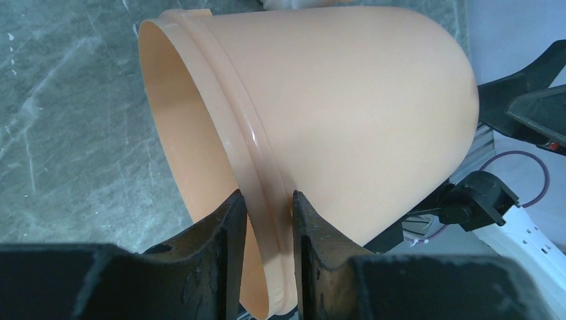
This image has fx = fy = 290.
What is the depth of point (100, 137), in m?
0.294
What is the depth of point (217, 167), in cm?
28.7
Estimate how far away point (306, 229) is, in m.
0.092
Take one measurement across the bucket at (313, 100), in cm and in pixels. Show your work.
Actual size: about 28.4 cm
Opposite edges: (176, 181), (471, 70)
Size in pixels = sqrt((471 - 176)^2 + (181 - 70)^2) = 315 px
